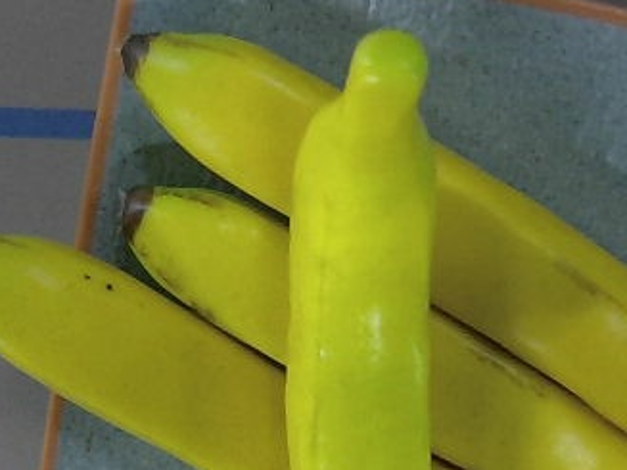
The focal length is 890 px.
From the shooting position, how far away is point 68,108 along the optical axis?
12.61 inches

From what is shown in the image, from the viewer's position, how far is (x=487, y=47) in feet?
0.847

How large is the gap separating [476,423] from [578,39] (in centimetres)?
11.2

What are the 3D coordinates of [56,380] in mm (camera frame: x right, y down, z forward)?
(-71, 40, 249)

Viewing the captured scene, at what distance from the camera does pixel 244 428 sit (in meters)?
0.238

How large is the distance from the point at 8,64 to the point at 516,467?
0.718ft

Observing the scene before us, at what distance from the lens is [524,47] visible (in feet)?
0.841

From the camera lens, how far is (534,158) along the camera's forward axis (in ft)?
0.797

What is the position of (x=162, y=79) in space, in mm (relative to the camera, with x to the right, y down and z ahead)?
(-39, -40, 241)

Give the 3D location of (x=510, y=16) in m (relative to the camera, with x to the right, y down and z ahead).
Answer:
(0.056, -0.062, 0.256)

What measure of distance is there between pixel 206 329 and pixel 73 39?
0.417 ft

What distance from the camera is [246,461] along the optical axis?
0.784ft

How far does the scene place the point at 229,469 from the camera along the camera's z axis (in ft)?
0.788

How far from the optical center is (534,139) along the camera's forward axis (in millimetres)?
246

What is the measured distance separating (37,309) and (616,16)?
0.588 ft

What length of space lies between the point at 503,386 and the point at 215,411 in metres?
0.078

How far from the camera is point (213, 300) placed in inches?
9.61
